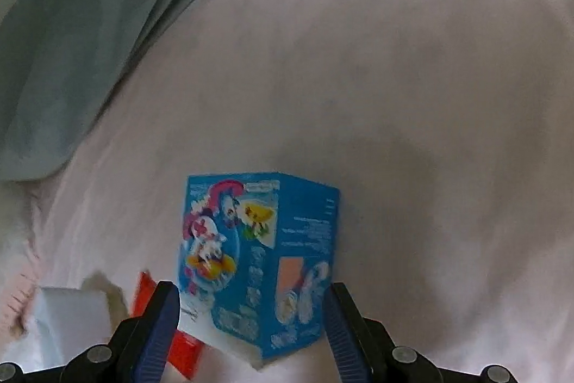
Edge to edge, the blue box spans 0.092 m.
In this image, the depth of the blue box is roughly 0.160 m.
